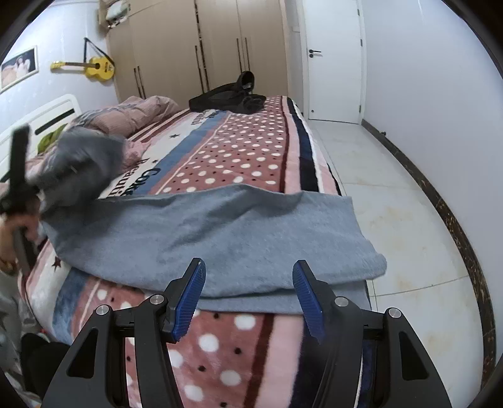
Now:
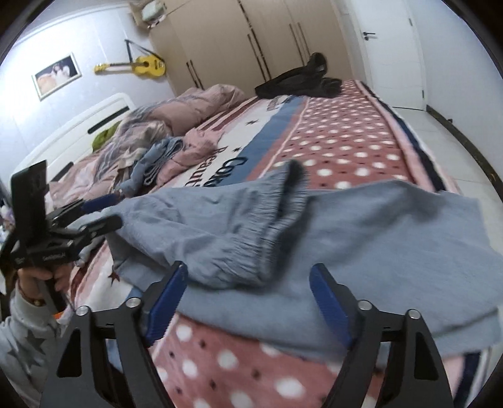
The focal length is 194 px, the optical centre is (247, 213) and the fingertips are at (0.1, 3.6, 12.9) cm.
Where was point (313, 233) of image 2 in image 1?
[180, 221]
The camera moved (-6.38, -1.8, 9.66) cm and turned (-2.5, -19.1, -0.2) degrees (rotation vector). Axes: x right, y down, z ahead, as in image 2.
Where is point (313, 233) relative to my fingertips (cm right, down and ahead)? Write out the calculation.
Same point in image 1: (180, 221)
Lens distortion: too large to triangulate
Estimated depth ≈ 16.3 cm
Right of the camera ≈ 5.8 cm
Down from the camera ≈ 1.7 cm
From the fingertips = (right, down, depth) - fingertips = (5.8, 1.7, 16.3) - (0.1, 3.6, 12.9) = (5.7, -1.9, 3.4) cm
If I closed now, would that point be between the fingertips? no
